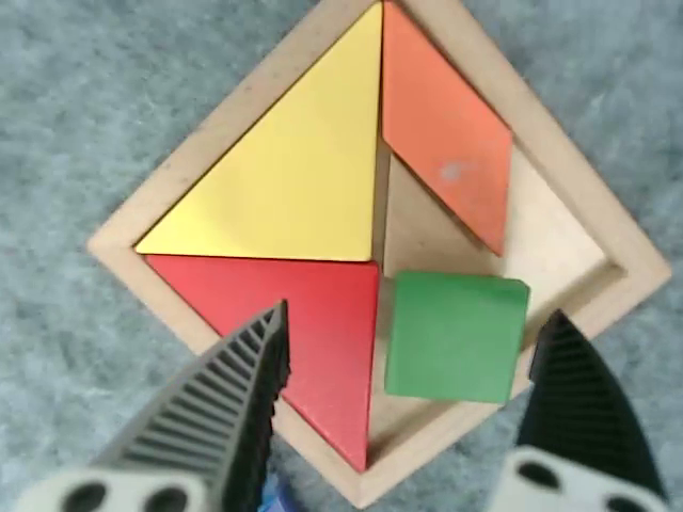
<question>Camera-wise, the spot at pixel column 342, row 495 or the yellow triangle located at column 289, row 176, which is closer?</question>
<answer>The yellow triangle located at column 289, row 176.</answer>
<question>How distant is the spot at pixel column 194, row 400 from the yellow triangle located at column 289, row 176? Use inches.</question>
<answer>Somewhere around 2.3 in.</answer>
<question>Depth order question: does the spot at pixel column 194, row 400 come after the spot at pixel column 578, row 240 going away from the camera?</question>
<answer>No</answer>
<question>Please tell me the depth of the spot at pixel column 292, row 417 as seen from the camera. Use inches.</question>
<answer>That's 5.6 in.</answer>
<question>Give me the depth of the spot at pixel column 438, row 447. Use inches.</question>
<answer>The camera is 5.7 in from the spot at pixel column 438, row 447.</answer>
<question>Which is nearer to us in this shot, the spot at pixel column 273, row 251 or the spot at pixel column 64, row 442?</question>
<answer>The spot at pixel column 273, row 251 is closer.</answer>
